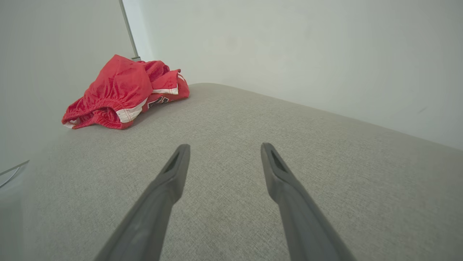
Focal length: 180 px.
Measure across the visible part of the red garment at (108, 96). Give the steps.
Physical span ≈ 26.2 cm
Edges: (62, 120), (168, 67)
Span in pixels = √((168 − 62)² + (120 − 67)²) = 119 px
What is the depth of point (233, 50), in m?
0.635
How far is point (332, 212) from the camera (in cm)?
16.0
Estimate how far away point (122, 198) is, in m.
0.208
